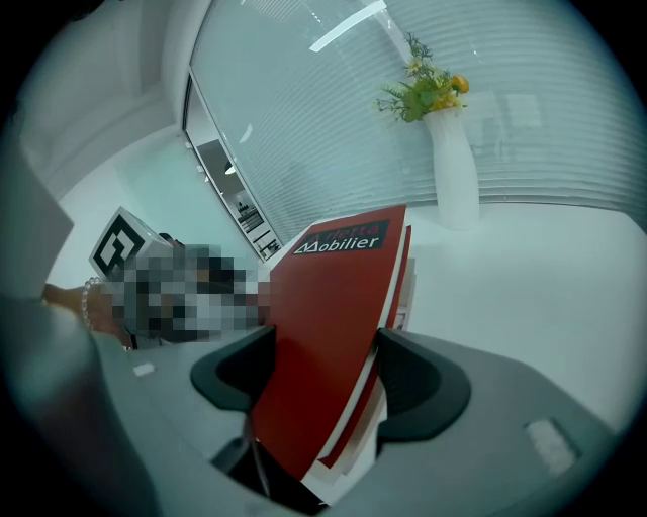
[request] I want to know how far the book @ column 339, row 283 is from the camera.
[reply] 112 mm, roughly.
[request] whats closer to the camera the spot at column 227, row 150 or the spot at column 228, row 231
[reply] The spot at column 227, row 150, by the look of it.
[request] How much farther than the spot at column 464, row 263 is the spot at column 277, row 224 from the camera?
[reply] Estimated 824 mm.
